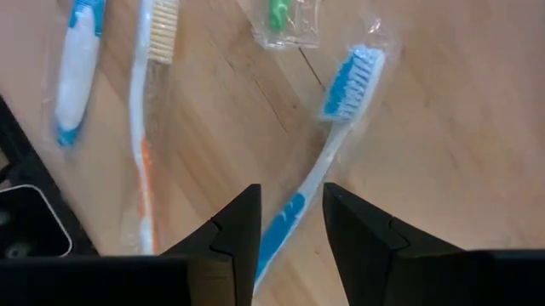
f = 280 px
Point to a wrapped toothbrush, then give the depth in centimetres.
<307, 191>, 12.0 centimeters

